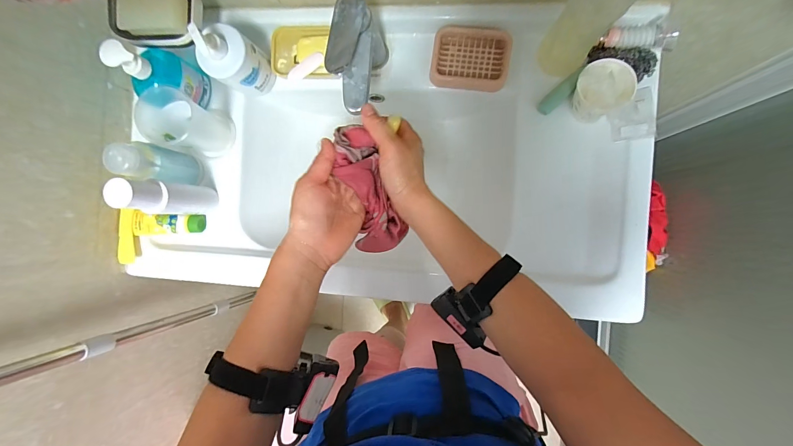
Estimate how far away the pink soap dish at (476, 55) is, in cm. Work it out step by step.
Endpoints: (431, 59), (510, 59)
Physical span ≈ 12.8 cm
Span in pixels = 510 − 431 = 79 px
Focal length ≈ 330 px
Depth = focal length × physical span / span in pixels = 330 × 12.8 / 79 = 53.5 cm
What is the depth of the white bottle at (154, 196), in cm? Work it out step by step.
Endpoints: (102, 193), (218, 202)
Physical span ≈ 18.4 cm
Span in pixels = √((218 − 102)² + (202 − 193)²) = 116 px
Depth = focal length × physical span / span in pixels = 330 × 18.4 / 116 = 52.3 cm
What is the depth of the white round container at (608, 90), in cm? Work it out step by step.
Endpoints: (574, 91), (636, 91)
Physical span ≈ 8.9 cm
Span in pixels = 636 − 574 = 62 px
Depth = focal length × physical span / span in pixels = 330 × 8.9 / 62 = 47.4 cm
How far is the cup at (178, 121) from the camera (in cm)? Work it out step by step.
Endpoints: (133, 107), (235, 133)
Physical span ≈ 17.8 cm
Span in pixels = √((235 − 133)² + (133 − 107)²) = 105 px
Depth = focal length × physical span / span in pixels = 330 × 17.8 / 105 = 55.9 cm
